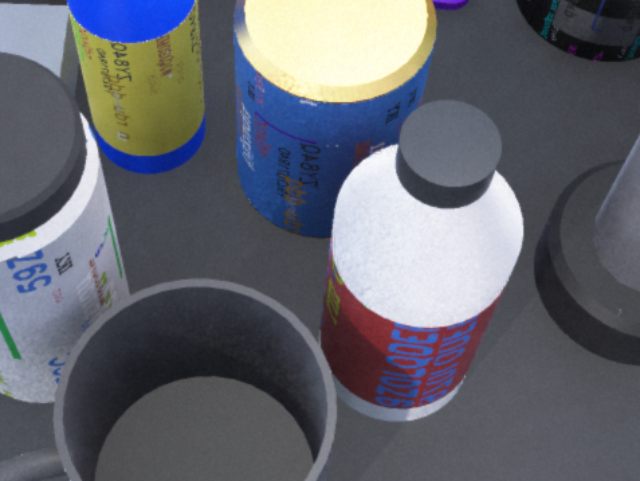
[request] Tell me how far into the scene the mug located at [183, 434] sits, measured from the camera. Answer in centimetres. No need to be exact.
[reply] 46 centimetres
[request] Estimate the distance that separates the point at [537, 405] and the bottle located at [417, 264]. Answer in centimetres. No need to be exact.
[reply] 14 centimetres
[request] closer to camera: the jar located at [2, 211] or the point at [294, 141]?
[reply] the jar located at [2, 211]
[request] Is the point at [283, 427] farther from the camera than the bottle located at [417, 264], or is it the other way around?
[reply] the point at [283, 427]
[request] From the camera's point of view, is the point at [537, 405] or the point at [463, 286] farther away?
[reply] the point at [537, 405]
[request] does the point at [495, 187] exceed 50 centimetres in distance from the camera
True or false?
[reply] false
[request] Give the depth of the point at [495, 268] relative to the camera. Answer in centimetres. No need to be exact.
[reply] 37 centimetres
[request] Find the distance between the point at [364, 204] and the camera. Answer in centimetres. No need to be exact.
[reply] 37 centimetres
